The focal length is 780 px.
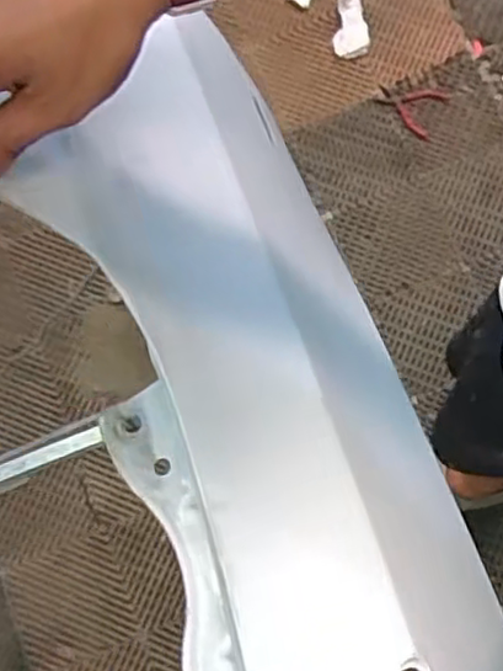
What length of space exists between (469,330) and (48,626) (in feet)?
3.321

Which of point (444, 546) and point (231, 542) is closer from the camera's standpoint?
point (231, 542)

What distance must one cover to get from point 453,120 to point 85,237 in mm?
1257

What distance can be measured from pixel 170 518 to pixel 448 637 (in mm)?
252

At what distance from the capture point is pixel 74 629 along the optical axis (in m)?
1.374

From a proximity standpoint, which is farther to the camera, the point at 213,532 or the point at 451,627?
the point at 451,627

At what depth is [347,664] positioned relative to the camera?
1.397 feet

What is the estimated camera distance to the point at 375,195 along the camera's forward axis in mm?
1527

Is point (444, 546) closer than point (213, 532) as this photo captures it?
No

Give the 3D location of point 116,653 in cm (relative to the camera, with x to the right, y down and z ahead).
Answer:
(-23.0, 55.4, 135.1)

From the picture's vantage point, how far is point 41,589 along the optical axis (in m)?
1.401

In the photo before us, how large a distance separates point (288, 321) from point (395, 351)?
2.996 feet

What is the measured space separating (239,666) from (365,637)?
78 millimetres

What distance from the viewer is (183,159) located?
0.550 m

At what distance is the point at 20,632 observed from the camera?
54.55 inches

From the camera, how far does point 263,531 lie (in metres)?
0.435

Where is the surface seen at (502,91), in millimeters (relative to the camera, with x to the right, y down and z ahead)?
(505, -480, 1560)

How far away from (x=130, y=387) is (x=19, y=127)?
1.094 m

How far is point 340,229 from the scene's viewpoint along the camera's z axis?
4.997 ft

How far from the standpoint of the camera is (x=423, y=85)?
62.30 inches

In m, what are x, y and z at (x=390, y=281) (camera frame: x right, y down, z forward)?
(0.266, -0.098, 1.466)
